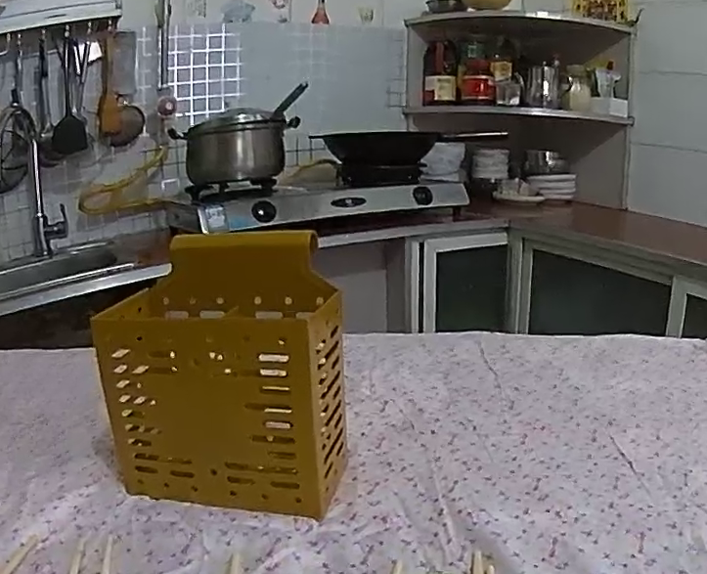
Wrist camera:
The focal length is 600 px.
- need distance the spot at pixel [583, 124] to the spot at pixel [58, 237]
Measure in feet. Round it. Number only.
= 6
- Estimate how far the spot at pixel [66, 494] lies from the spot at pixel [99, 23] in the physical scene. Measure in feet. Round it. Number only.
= 5
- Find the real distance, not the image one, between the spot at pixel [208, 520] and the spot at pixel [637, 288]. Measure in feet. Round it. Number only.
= 4
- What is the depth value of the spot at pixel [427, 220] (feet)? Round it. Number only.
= 5
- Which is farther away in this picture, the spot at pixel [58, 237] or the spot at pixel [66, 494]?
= spot at pixel [58, 237]
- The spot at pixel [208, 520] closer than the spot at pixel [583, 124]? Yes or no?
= Yes.
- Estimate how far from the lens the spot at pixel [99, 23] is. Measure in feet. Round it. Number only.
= 5
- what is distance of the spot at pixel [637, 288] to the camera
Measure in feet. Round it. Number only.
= 4
